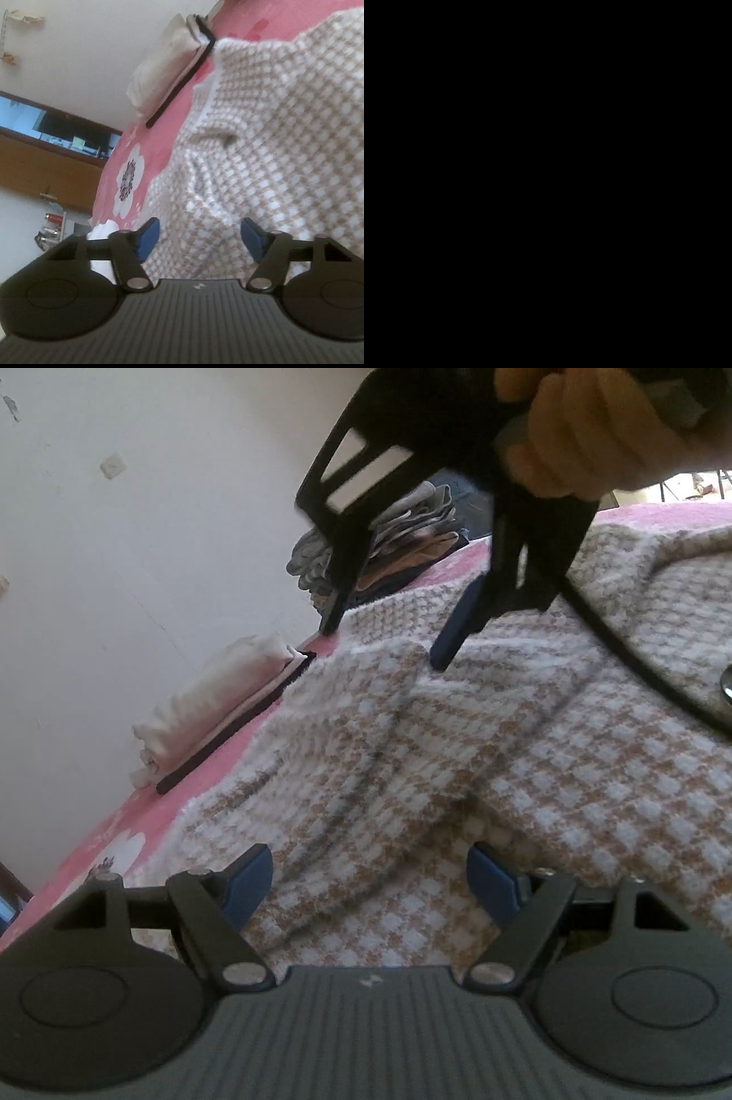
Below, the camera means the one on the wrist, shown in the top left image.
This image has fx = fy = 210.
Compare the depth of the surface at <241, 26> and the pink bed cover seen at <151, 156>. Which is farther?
the pink bed cover seen at <151, 156>
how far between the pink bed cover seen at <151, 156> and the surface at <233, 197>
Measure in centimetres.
33.5 centimeters
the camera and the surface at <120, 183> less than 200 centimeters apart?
yes
